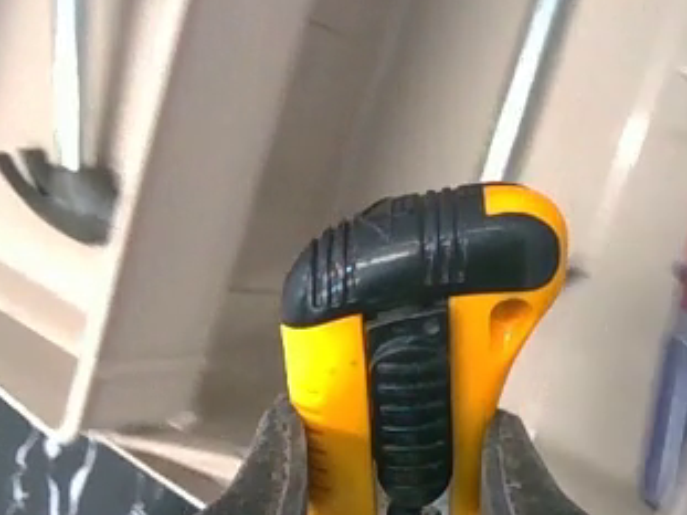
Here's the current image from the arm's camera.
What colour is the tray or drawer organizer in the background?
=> Beige
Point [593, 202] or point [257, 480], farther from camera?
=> point [593, 202]
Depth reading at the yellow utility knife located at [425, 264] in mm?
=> 120 millimeters
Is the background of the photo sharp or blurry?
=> The background is blurry.
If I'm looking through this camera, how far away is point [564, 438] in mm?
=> 339 millimeters
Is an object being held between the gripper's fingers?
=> Yes, an object is held between the gripper's fingers.
